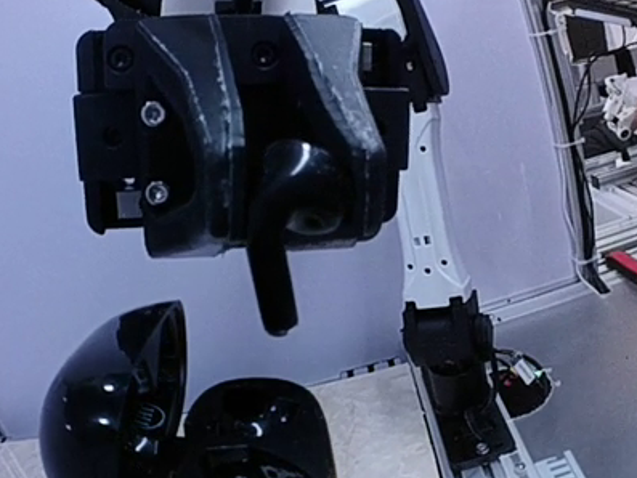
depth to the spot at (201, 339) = 0.822 m
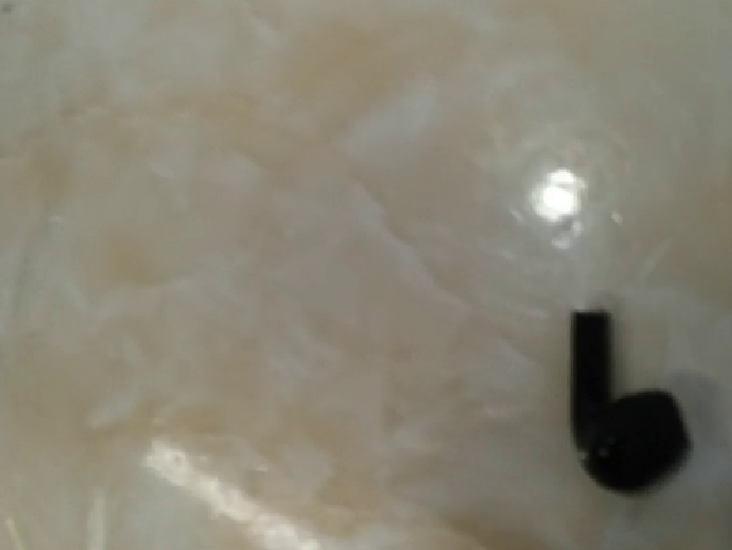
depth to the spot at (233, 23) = 0.162 m
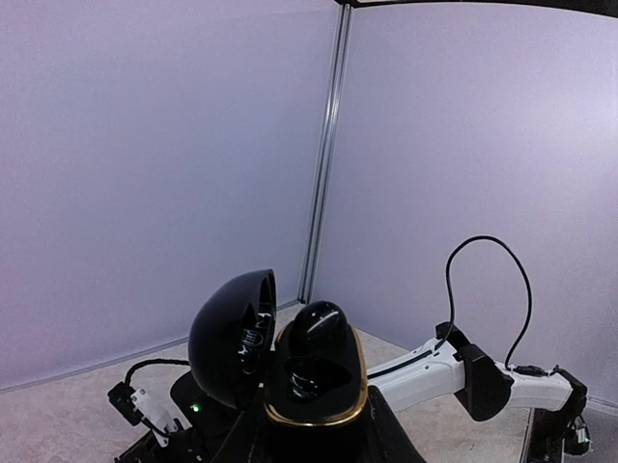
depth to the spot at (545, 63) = 0.607 m
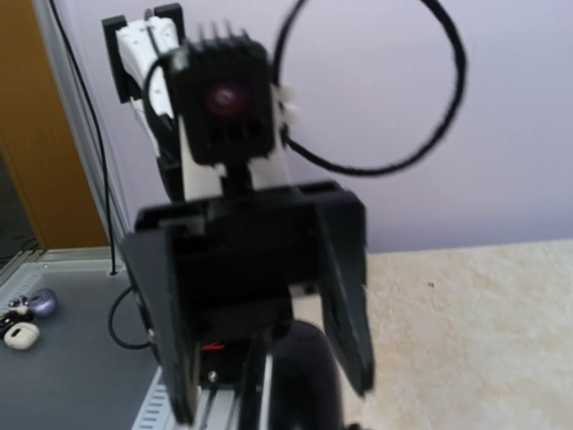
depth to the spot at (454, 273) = 0.643 m
